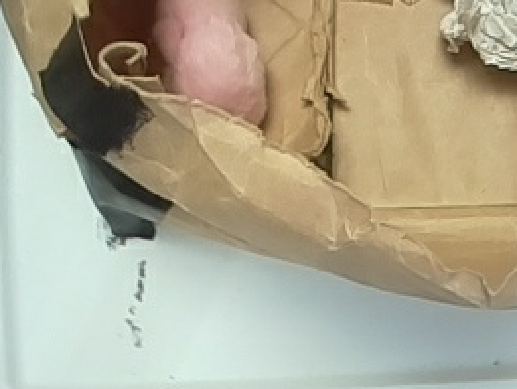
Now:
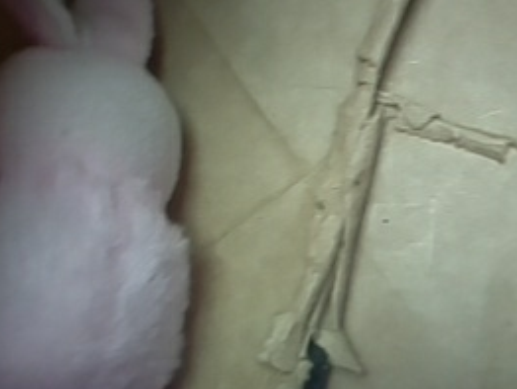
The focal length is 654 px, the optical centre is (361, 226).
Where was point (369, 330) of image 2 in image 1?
[348, 88]
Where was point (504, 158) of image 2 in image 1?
[392, 3]
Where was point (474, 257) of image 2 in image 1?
[387, 48]
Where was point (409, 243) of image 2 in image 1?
[357, 48]
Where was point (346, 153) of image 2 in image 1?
[321, 9]
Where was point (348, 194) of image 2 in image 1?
[326, 26]
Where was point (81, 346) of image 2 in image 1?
[238, 79]
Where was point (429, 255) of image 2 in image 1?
[367, 51]
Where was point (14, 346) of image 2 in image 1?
[213, 80]
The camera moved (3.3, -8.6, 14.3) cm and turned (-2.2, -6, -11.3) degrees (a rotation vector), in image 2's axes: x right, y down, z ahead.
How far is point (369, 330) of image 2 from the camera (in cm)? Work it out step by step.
In image 1: (348, 88)
Lens distortion: small
Corrected for the turn = (348, 88) rotated by (2.2, 6, 11.3) degrees = (447, 68)
Parallax in y = 68 - 330 = -262 px
Pixels from centre = 68 - 226 = -158 px
Depth = (focal length × move down - pixels from centre × move ahead) / parallax = (654 × (-8.6) - (-158) × 14.3) / (-262) = (-5624.4 - (-2259.4)) / (-262) = -3365 / (-262) = 12.8 cm
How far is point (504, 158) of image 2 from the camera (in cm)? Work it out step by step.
In image 1: (392, 3)
Lens distortion: small
Corrected for the turn = (392, 3) rotated by (2.2, 6, 11.3) degrees = (509, -11)
Parallax in y = -11 - 158 = -169 px
Pixels from centre = -11 - 226 = -237 px
Depth = (focal length × move down - pixels from centre × move ahead) / parallax = (654 × (-8.6) - (-237) × 14.3) / (-169) = (-5624.4 - (-3389.1)) / (-169) = -2235.3 / (-169) = 13.2 cm
